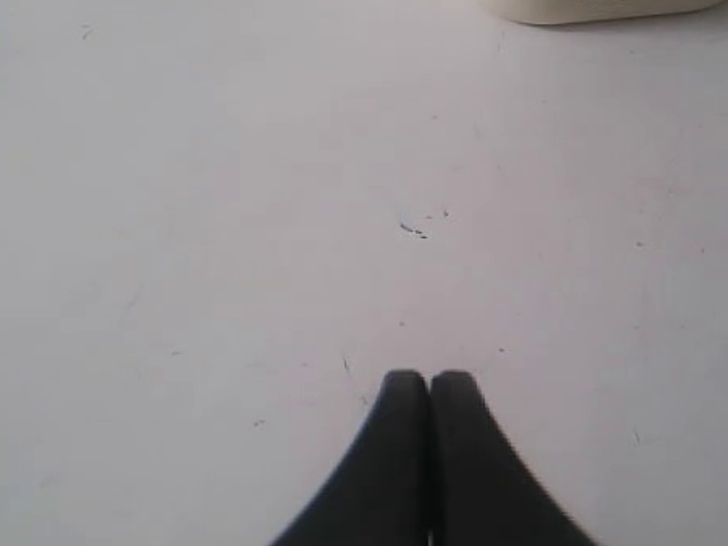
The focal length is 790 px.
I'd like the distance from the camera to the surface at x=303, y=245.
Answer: 32.1cm
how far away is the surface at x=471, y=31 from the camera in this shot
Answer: 42.4cm
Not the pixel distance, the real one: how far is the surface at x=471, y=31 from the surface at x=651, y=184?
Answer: 15.0cm
